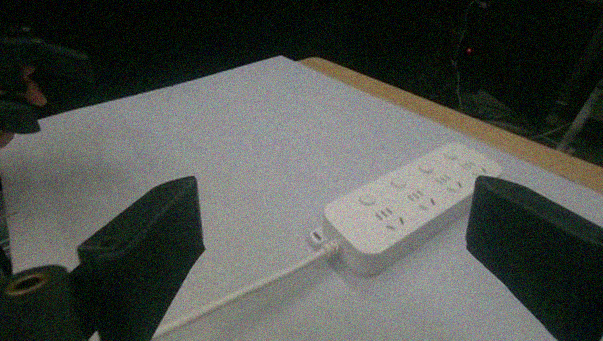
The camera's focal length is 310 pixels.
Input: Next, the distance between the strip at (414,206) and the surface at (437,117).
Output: approximately 278 mm
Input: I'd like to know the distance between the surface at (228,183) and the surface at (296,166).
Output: approximately 83 mm
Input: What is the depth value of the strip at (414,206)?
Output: approximately 281 mm
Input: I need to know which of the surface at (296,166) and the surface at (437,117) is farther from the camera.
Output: the surface at (437,117)
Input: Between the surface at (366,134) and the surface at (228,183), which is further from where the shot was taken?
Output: the surface at (366,134)
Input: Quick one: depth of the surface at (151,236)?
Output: approximately 64 mm
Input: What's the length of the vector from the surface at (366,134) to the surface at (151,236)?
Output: approximately 398 mm
